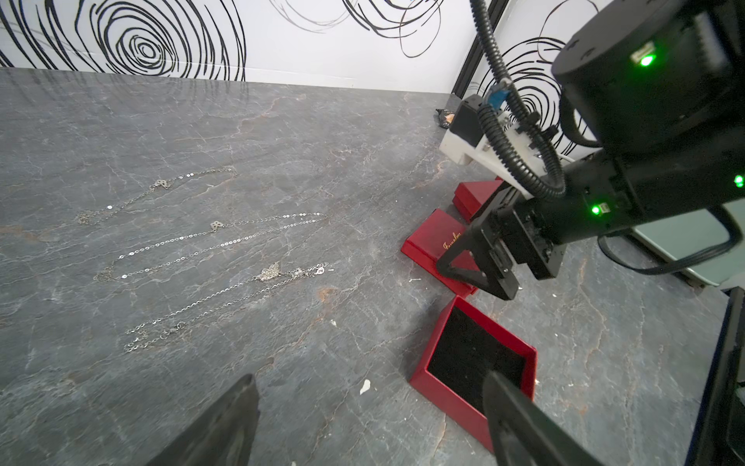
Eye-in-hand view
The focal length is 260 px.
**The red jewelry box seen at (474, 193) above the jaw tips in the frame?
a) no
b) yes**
b)

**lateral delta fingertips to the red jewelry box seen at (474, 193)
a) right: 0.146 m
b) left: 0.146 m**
a)

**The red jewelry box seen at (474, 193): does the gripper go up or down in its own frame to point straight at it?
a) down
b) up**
a)

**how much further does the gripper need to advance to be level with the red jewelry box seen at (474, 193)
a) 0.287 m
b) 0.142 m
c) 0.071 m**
a)

